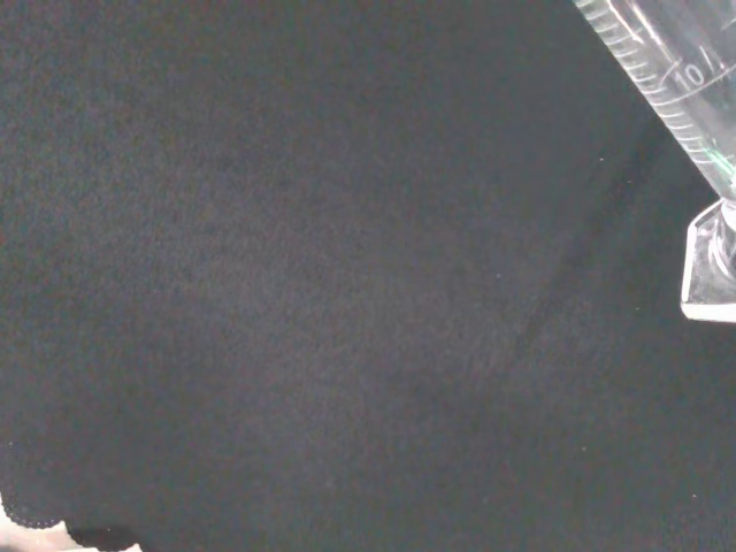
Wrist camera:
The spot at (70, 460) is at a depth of 0.319 metres.
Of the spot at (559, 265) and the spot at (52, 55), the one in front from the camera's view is the spot at (52, 55).
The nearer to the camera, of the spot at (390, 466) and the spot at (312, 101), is the spot at (312, 101).
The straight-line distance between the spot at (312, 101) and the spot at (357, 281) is 0.079 metres.
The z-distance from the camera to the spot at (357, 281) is 0.310 metres.
